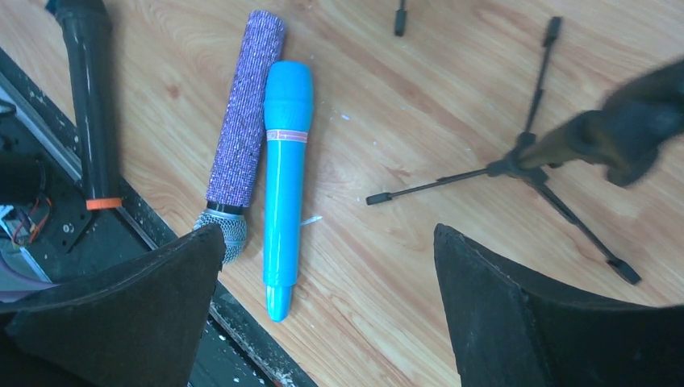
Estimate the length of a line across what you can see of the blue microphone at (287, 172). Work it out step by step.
Real size ≈ 23.0 cm
Endpoints: (287, 314), (288, 61)
Apparent size = √((288 - 287)² + (314 - 61)²) = 253 px
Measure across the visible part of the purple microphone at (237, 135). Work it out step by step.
Real size ≈ 3.9 cm
Endpoints: (221, 131), (262, 141)
Apparent size = √((262 - 221)² + (141 - 131)²) = 42 px
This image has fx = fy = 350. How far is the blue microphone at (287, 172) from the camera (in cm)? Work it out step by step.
Depth = focal length · real size / apparent size = 350 · 23.0 / 253 = 31.8 cm
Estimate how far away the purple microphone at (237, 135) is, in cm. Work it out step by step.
Depth = focal length · real size / apparent size = 350 · 3.9 / 42 = 32.5 cm
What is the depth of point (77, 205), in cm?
39.8
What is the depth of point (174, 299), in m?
0.11
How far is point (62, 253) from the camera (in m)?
0.40
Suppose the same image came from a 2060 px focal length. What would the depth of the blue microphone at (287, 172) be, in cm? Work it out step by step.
Depth = focal length · real size / apparent size = 2060 · 23.0 / 253 = 187.3 cm
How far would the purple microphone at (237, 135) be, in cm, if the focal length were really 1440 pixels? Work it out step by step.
Depth = focal length · real size / apparent size = 1440 · 3.9 / 42 = 133.7 cm
